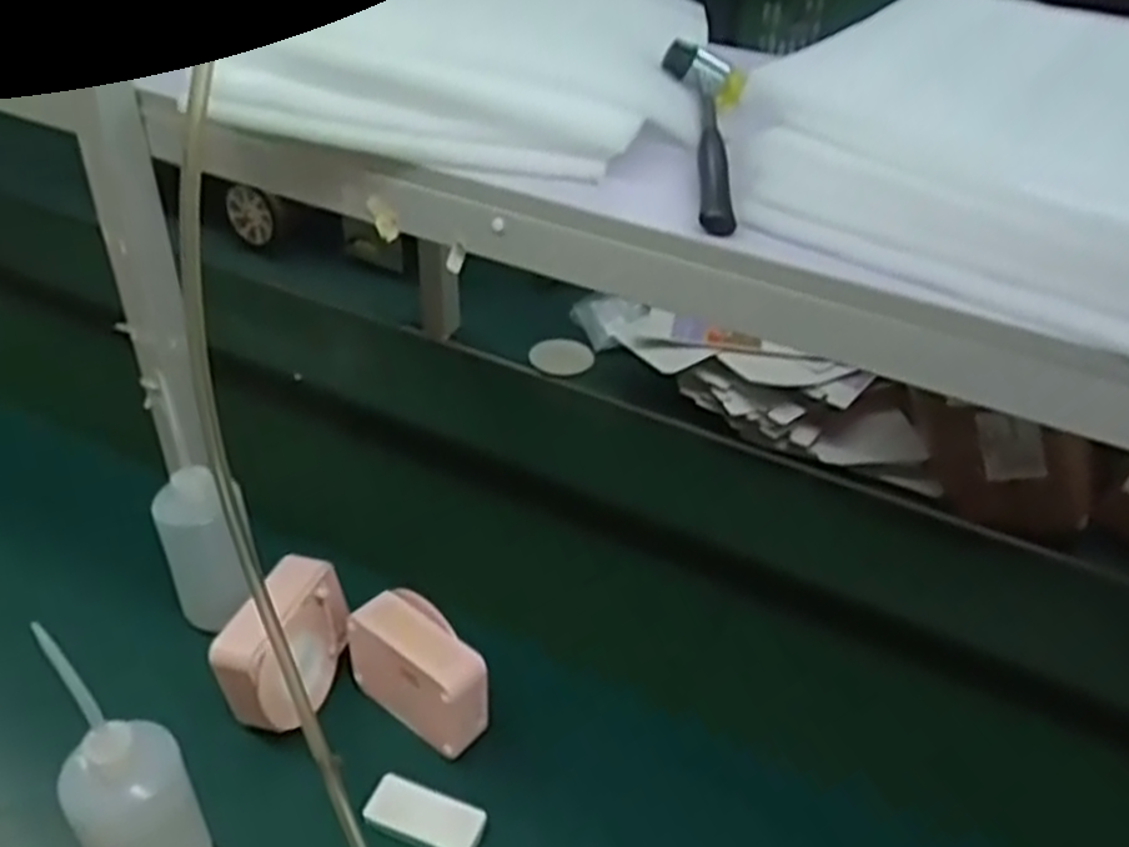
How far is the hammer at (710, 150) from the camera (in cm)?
70.3
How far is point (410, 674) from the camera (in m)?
0.800
